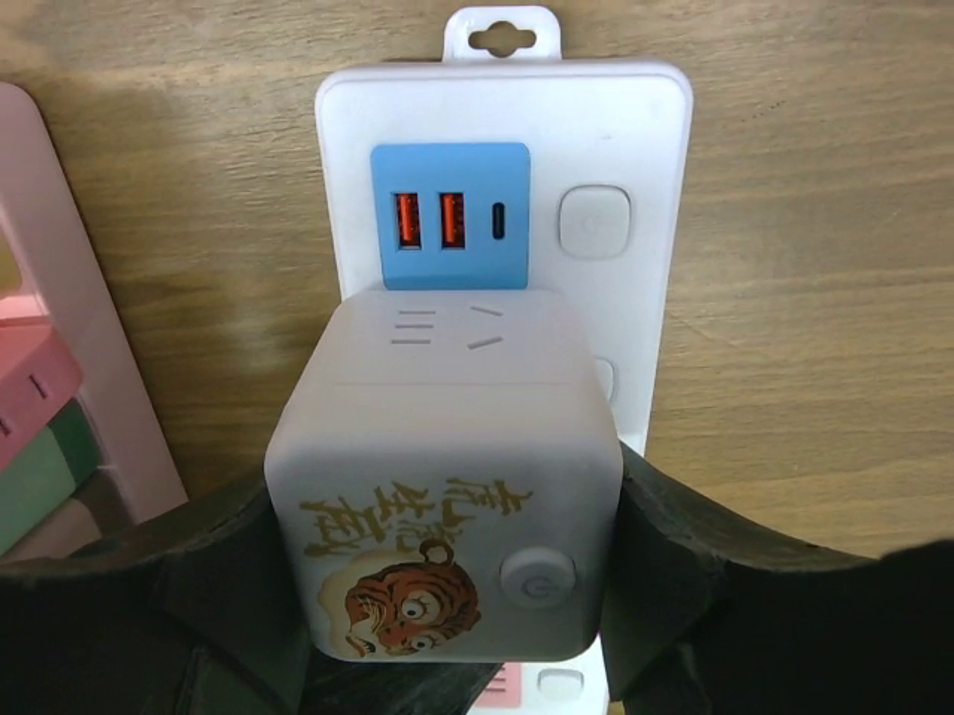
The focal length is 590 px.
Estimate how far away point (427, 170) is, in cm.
12.2
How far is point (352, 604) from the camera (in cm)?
10.4
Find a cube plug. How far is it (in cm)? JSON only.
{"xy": [444, 447], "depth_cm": 9.0}
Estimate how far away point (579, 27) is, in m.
0.14
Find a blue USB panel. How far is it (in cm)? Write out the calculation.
Location: (449, 218)
Opposite edges: (377, 217), (529, 215)
Size in pixels = √((529 - 377)² + (217 - 215)²) = 152 px
Actual size ≈ 3.3 cm
Depth = focal length · actual size / size in pixels = 590 · 3.3 / 152 = 12.8 cm
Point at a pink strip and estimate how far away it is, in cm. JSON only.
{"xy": [52, 388], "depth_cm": 14.0}
